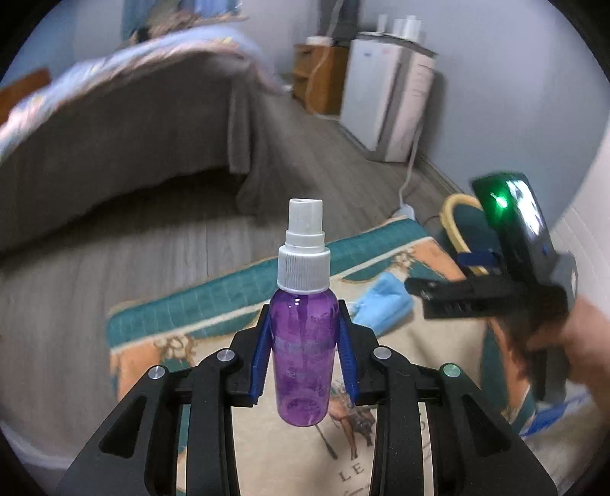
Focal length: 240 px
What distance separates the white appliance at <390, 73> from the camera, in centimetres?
Approximately 67.6 cm
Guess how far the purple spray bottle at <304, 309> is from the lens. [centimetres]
Approximately 9.6 cm
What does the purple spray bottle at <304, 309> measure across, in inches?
Approximately 1.2 in
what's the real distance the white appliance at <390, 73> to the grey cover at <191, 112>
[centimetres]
Approximately 74.1 cm
